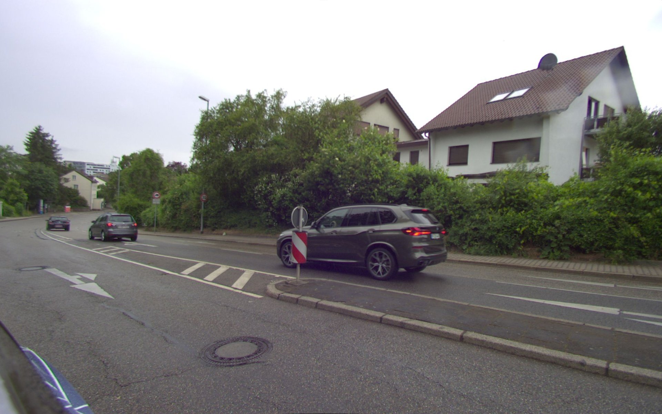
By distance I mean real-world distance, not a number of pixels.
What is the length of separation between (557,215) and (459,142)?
13.4 meters

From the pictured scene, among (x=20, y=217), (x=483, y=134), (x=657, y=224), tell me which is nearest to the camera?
(x=657, y=224)

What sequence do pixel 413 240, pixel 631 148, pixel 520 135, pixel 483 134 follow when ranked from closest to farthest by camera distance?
pixel 413 240 < pixel 631 148 < pixel 520 135 < pixel 483 134

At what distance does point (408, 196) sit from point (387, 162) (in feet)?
7.38

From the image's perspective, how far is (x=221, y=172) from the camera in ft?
73.8

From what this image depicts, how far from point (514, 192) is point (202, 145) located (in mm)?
20121

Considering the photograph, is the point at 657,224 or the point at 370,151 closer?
the point at 657,224

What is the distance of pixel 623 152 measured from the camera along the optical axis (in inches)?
441

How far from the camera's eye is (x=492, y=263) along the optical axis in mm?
11093

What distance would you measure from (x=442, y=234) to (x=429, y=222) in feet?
1.28

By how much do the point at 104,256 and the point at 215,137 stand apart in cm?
1327

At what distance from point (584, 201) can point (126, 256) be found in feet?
52.4

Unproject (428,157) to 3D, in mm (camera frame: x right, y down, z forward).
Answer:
(8490, -3939, 28550)

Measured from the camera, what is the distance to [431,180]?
15.5m

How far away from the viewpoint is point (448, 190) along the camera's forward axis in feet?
49.3

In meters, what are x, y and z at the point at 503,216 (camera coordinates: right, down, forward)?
(6.59, 0.39, 12.73)

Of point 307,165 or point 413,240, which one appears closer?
point 413,240

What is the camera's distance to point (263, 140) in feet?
72.2

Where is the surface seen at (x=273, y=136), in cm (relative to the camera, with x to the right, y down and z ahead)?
(-345, -450, 2291)

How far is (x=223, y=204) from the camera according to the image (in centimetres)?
2627

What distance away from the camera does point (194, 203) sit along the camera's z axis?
91.6 feet

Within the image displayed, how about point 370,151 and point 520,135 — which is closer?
point 370,151

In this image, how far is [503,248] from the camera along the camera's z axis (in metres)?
12.6
